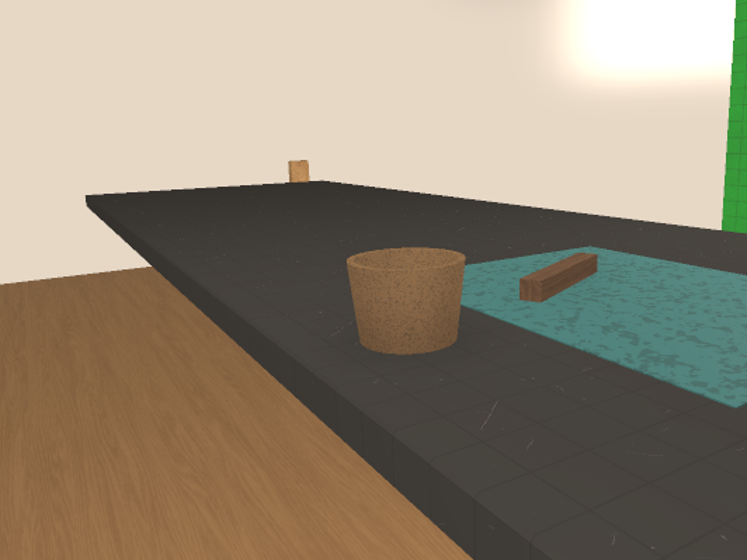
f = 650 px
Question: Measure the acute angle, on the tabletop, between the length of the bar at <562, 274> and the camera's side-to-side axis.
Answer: 51°.

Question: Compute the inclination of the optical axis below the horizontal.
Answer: 13°.

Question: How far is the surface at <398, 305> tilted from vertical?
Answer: 7°.

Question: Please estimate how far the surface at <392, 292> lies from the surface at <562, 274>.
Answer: 19 cm.

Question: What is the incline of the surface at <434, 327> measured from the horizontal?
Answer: 83°.

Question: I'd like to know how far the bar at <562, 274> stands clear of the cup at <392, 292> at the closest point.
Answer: 8 cm.

